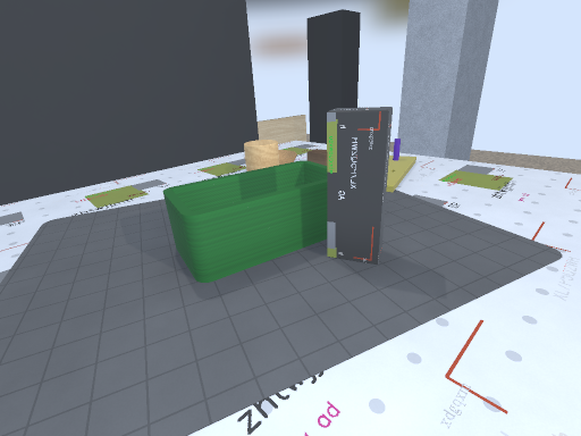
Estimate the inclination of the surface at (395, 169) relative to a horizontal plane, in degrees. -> About 0 deg.
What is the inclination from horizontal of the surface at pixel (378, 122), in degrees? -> About 90 deg.
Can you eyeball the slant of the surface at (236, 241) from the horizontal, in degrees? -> About 90 deg.
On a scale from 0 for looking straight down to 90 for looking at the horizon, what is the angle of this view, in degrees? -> About 66 deg.
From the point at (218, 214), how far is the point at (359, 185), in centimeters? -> About 9.7 cm.
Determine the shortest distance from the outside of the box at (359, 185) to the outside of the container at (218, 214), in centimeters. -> About 1.1 cm.
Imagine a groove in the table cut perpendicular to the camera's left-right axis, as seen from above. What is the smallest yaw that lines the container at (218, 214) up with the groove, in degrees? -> About 59 deg.
